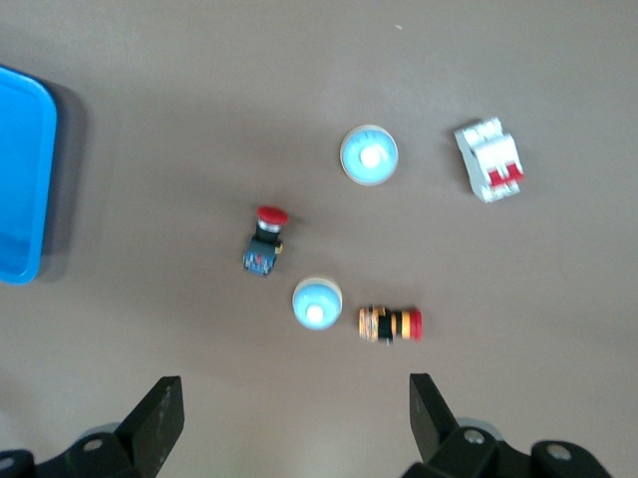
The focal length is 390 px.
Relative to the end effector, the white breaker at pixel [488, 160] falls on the right.
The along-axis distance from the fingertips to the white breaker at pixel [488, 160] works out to 22 cm.
